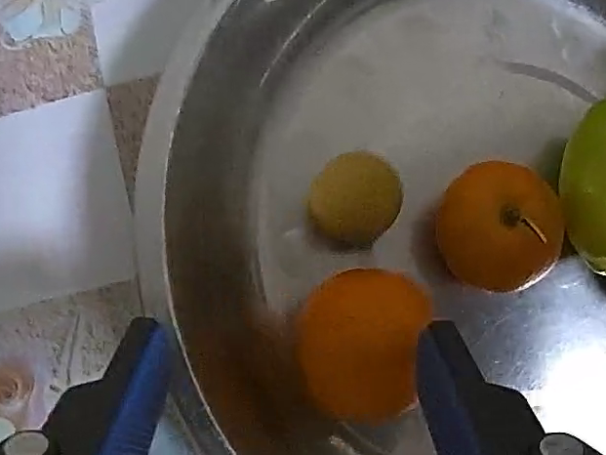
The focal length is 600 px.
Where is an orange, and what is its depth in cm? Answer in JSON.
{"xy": [360, 325], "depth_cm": 13.9}
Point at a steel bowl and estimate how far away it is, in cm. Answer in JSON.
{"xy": [441, 21], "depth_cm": 19.7}
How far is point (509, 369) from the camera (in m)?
0.169
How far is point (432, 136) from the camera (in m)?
0.187
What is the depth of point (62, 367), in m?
0.161
